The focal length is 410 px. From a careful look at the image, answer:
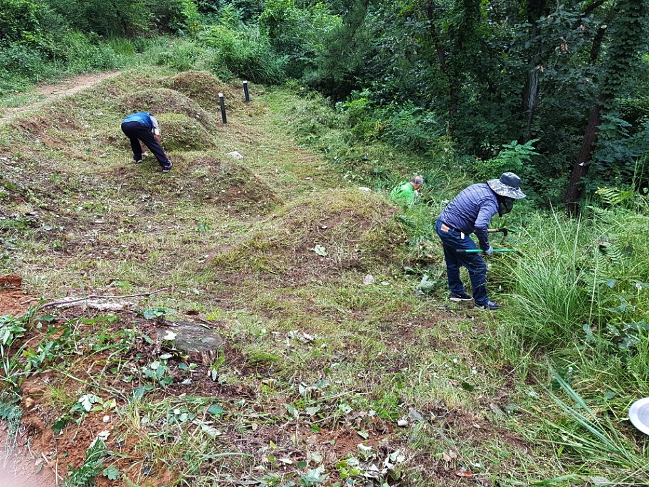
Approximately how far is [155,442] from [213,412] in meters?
0.39

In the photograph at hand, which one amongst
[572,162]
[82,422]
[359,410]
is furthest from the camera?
[572,162]

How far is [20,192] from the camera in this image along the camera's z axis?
19.0 feet

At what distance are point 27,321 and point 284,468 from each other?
211cm

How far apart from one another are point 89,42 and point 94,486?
17333 millimetres

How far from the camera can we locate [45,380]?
8.61 ft

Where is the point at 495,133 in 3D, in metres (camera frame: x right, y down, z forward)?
(3.86, -2.49, 9.26)

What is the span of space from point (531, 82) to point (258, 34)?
1213 centimetres

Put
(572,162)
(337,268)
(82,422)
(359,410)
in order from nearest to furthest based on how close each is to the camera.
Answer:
(82,422) → (359,410) → (337,268) → (572,162)

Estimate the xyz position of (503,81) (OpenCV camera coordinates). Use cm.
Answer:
(392, -354, 894)

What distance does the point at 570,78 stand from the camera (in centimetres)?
771

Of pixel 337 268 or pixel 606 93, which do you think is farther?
pixel 606 93

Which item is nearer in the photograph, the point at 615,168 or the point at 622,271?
the point at 622,271

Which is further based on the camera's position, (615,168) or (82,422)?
(615,168)

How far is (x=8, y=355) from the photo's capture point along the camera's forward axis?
273 centimetres

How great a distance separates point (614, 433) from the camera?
2.61 m

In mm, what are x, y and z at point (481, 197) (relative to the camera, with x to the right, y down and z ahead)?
(1684, -496, 4383)

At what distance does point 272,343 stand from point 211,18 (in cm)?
2135

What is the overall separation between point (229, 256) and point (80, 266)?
1.63m

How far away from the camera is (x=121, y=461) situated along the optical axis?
224cm

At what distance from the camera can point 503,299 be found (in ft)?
14.2

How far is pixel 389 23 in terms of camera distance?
9.99 metres

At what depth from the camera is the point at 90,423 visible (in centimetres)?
242
